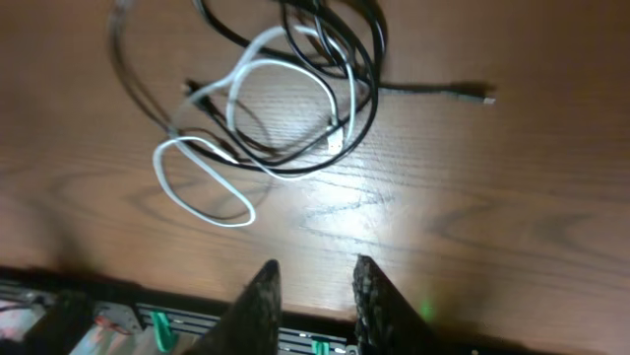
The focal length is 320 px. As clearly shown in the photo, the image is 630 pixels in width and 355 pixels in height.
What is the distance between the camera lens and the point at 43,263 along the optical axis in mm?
474

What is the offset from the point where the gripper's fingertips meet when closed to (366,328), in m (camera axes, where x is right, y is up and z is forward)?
(0.011, 0.005, -0.032)

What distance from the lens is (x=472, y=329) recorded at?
0.369 metres

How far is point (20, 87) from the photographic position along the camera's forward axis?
30.9 centimetres

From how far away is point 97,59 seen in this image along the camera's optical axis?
0.277 m

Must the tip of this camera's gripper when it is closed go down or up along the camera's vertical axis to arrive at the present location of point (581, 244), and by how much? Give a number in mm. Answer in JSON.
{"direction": "down", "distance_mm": 26}

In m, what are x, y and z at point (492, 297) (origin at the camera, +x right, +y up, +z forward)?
(0.192, -0.129, 0.336)

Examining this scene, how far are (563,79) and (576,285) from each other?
0.213 metres

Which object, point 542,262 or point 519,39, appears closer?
point 519,39

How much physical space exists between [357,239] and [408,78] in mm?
168

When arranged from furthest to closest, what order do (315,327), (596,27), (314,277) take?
(315,327) → (314,277) → (596,27)

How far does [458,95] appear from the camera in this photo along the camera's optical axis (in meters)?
0.235

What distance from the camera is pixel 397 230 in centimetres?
31.4

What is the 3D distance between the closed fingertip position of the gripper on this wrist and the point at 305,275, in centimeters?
29.1

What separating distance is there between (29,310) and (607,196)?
73.1 centimetres

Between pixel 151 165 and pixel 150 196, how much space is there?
0.045 meters

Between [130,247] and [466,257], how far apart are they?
40.0 centimetres

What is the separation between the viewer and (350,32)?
0.226m

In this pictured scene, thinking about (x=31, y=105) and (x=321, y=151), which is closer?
(x=321, y=151)

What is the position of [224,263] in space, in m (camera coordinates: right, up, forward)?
(-0.107, -0.107, 0.391)

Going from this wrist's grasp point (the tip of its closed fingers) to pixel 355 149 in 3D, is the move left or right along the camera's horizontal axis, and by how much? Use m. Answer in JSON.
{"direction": "right", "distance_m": 0.038}

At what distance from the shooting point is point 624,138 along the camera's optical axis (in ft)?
0.754

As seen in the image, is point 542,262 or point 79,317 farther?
point 79,317

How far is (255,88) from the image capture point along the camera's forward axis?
264 millimetres

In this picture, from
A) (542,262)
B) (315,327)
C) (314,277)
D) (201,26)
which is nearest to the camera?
(201,26)

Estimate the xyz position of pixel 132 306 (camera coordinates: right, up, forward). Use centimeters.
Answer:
(-25.5, -18.4, 44.9)

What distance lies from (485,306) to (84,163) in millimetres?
466
